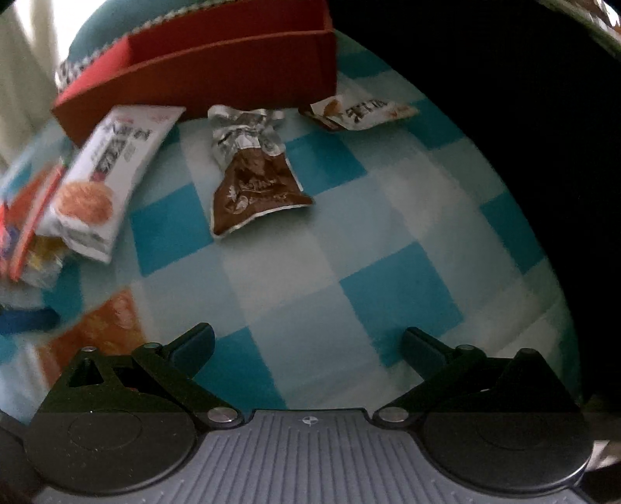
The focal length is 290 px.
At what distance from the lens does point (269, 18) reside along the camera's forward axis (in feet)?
0.867

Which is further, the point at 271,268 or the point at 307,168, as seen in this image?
the point at 307,168

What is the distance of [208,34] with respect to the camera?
276mm

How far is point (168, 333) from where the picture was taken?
16.6 centimetres

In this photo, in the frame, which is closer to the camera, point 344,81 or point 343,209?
point 343,209

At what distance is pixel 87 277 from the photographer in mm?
180

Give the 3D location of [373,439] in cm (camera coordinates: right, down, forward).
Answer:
(1.3, 3.5, 5.0)

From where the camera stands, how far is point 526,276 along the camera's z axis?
17.5 cm

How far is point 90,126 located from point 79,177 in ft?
0.381

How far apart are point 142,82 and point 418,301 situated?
27.4cm

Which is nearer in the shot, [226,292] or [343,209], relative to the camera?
[226,292]

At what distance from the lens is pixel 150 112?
0.197 m

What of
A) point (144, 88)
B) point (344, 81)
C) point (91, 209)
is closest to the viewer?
point (91, 209)

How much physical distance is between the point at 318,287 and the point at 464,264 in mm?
102

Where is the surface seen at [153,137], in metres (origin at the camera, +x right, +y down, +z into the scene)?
(-0.123, -0.100, 0.189)

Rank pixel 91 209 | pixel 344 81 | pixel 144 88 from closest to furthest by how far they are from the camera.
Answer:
pixel 91 209, pixel 144 88, pixel 344 81

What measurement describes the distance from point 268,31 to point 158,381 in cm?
39.5

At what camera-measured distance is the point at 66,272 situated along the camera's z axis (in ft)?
0.595

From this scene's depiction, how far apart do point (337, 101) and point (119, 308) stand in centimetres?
22.8

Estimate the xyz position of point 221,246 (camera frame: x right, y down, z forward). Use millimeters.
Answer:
(-60, -12, 187)

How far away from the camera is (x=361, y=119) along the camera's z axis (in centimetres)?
19.7

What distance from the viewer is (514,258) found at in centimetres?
18.1

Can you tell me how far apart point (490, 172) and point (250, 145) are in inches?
7.85
